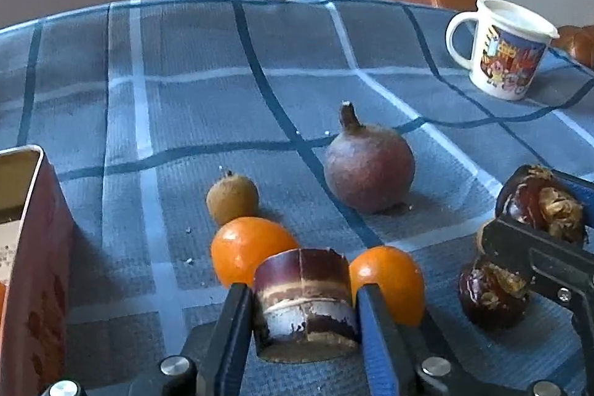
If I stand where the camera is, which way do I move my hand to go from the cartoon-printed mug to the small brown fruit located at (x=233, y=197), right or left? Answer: left
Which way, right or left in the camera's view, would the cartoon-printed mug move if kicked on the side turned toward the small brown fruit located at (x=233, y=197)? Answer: right
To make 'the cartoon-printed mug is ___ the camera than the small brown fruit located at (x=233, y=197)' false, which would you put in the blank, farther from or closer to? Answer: closer to
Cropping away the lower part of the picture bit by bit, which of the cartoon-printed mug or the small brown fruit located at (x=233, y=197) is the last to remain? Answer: the cartoon-printed mug
